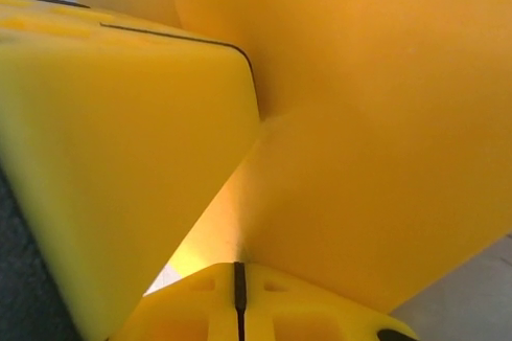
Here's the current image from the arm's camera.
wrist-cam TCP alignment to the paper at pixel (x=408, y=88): Right by 2.4 centimetres and up by 5.2 centimetres.
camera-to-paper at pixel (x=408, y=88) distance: 5.9 centimetres.
